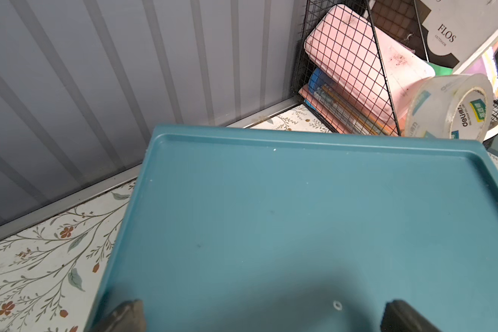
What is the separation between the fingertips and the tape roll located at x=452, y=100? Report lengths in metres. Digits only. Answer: 0.330
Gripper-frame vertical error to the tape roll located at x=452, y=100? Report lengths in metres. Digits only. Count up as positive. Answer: 0.021
